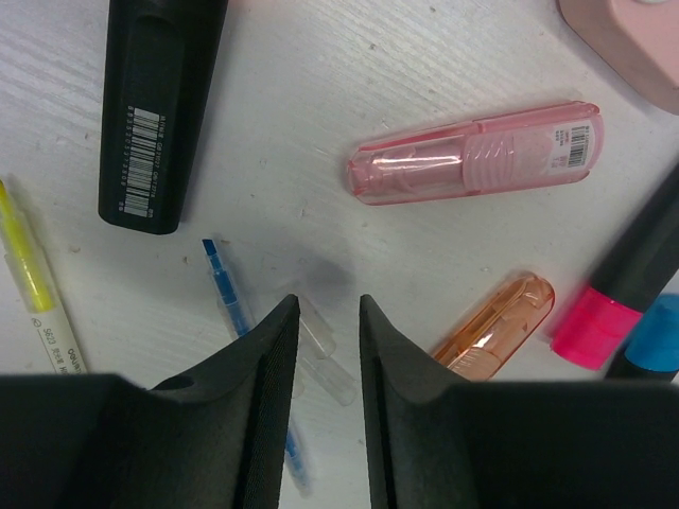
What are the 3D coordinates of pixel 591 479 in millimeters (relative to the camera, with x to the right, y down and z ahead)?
(18, 16, 30)

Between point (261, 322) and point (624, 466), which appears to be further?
point (261, 322)

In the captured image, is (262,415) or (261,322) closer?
(262,415)

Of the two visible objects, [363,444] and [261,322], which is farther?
[363,444]

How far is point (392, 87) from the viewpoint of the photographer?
0.131 meters

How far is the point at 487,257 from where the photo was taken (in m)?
0.165

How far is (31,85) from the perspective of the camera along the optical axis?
117 mm

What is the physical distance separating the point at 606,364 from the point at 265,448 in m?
0.185

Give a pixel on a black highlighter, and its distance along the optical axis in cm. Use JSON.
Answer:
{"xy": [159, 105], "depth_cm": 11.1}

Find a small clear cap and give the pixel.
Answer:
(324, 355)

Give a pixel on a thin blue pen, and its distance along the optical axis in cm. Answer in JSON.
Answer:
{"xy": [226, 303], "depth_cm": 15.3}

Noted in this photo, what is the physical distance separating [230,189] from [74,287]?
0.067 m

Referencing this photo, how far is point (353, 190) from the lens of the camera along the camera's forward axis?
13.6 cm

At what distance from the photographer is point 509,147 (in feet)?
0.431

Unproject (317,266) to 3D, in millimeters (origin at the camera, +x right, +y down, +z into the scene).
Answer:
(-11, 3, 156)

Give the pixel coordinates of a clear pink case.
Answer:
(479, 164)

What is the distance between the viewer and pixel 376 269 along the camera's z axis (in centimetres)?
16.0

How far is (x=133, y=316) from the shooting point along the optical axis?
154mm

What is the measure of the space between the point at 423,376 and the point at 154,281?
0.110 m

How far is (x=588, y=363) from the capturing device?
0.585ft

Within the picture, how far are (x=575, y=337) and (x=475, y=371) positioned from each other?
0.045 meters

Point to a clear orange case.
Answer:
(493, 329)
